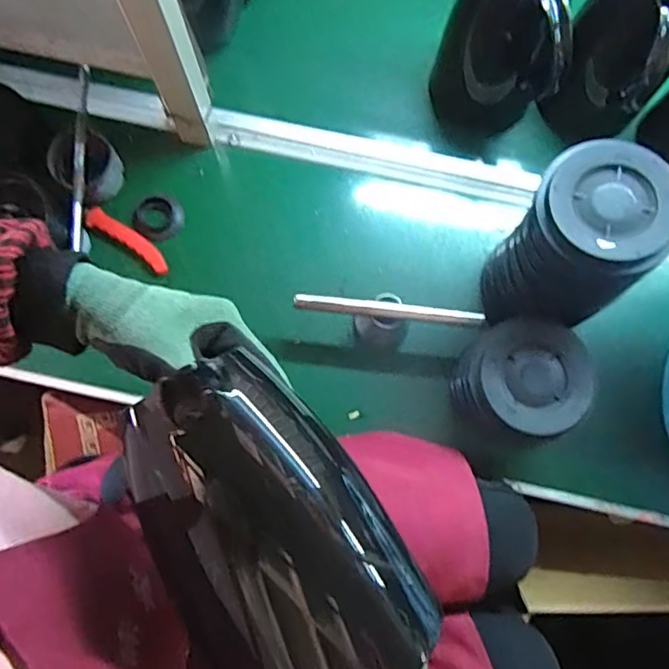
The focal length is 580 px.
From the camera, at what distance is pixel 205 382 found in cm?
27.7

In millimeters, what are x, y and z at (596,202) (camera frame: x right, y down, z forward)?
(226, -114, 503)

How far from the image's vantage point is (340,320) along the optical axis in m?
0.678

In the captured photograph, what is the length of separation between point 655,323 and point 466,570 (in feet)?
1.268

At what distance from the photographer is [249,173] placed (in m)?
0.719

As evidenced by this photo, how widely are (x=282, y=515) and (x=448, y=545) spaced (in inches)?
9.46

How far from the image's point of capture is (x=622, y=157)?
50.2cm

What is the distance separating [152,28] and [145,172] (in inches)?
7.18

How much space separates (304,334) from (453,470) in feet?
0.744

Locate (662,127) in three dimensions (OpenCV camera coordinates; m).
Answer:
(0.383, -0.241, 0.679)

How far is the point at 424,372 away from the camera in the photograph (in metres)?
0.660

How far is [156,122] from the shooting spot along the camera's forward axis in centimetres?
72.2

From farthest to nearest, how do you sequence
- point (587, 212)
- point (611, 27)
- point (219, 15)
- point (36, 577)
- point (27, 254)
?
point (219, 15), point (611, 27), point (587, 212), point (27, 254), point (36, 577)

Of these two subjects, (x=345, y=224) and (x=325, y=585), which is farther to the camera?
(x=345, y=224)

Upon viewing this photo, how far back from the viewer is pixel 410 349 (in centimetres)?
66.7

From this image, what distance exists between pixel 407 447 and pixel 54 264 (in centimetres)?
39.0

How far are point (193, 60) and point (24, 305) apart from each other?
0.386m

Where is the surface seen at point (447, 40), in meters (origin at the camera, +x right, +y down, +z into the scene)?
(0.127, -0.332, 0.656)

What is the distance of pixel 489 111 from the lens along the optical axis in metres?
0.724

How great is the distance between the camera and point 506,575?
0.570m

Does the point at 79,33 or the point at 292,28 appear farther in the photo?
the point at 292,28

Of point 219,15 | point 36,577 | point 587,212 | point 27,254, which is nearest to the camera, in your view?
point 36,577

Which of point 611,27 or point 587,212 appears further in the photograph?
point 611,27
